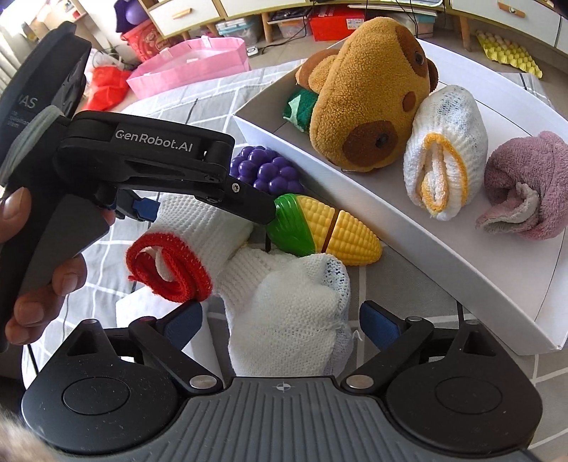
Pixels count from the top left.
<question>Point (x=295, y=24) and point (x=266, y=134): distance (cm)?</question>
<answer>105.3 cm.</answer>
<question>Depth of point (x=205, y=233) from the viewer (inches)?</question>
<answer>5.7 in.</answer>
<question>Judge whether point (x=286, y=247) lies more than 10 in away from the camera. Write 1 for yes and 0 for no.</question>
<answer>0</answer>
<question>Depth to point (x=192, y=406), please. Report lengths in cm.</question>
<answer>4.8 cm.</answer>
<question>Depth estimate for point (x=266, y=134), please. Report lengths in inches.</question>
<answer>7.6 in.</answer>
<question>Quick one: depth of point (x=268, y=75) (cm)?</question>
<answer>30.7 cm.</answer>
